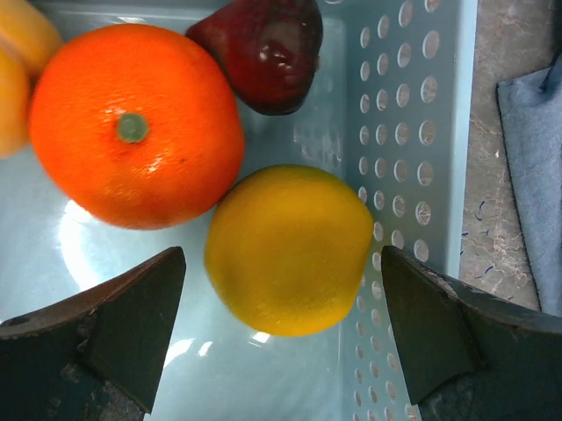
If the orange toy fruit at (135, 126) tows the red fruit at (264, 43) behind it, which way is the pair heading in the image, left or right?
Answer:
Left
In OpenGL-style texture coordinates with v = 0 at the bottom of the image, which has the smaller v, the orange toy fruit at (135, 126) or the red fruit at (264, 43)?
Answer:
The orange toy fruit
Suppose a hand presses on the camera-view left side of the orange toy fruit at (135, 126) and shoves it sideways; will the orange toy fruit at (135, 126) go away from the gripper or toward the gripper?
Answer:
Toward the gripper
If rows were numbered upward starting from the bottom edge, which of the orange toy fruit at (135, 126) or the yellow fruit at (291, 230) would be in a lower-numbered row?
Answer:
The yellow fruit
